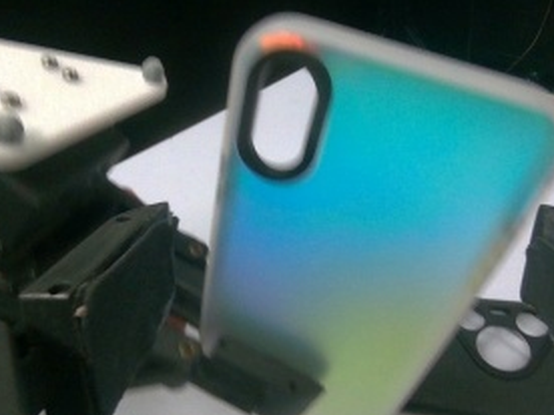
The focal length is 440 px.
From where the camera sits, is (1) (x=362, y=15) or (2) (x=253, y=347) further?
(1) (x=362, y=15)

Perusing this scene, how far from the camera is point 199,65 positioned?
1132mm

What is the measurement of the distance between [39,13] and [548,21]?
1.378m

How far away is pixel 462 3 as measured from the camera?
4.380ft

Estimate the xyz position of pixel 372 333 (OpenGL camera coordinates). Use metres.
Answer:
(0.029, -0.038, -0.129)

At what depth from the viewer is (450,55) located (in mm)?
1457

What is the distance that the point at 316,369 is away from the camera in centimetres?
14.6

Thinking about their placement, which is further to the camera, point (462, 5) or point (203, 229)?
point (462, 5)

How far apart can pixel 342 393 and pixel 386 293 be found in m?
0.051

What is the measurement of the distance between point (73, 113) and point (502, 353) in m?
0.257

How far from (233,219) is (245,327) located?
0.044 m

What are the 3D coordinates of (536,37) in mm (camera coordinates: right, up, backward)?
(821, 539, -1315)

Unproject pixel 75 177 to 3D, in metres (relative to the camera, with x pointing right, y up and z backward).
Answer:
(-0.058, 0.009, -0.129)

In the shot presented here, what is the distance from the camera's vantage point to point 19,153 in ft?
0.335

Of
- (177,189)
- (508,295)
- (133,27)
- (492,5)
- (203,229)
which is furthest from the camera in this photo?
(492,5)

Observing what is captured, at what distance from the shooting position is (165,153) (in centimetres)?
51.0

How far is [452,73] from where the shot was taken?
83 mm

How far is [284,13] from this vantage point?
1.250 m

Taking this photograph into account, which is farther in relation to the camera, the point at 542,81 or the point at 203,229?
the point at 542,81

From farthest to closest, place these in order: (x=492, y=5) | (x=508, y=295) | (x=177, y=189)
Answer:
1. (x=492, y=5)
2. (x=177, y=189)
3. (x=508, y=295)

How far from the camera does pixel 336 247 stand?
4.49 inches

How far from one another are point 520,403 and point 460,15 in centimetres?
142.8

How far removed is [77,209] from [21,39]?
0.872 m
